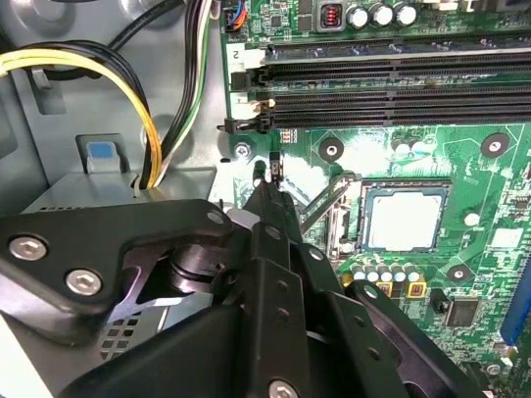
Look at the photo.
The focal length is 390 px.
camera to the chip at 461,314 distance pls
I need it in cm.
Estimated at 23 cm.
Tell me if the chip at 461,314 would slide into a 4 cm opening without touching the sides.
Yes.
